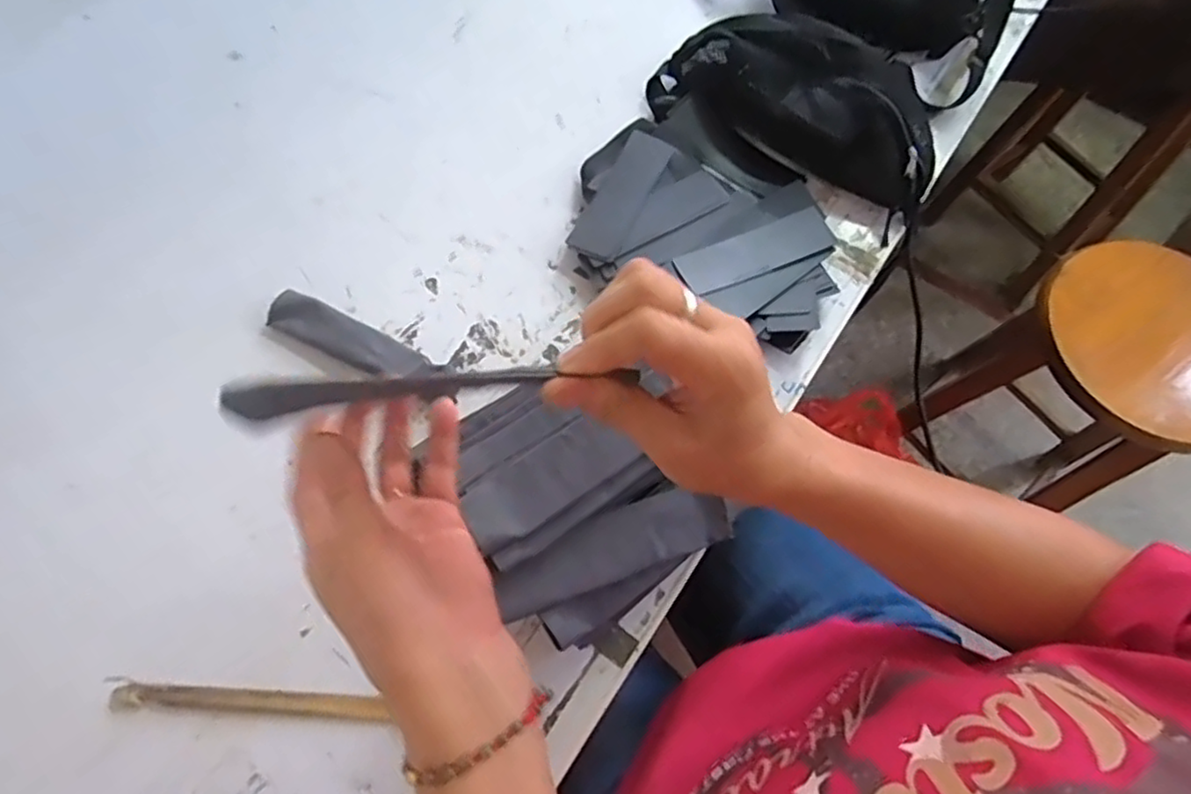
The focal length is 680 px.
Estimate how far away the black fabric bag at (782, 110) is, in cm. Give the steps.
Edge pixels: (666, 61), (931, 177)
Actual span ≈ 28.8 cm
Span in the image = √((931 - 666)² + (177 - 61)²) = 289 px
Distance from the camera = focal length × actual span / span in the image = 680 × 28.8 / 289 = 67.8 cm
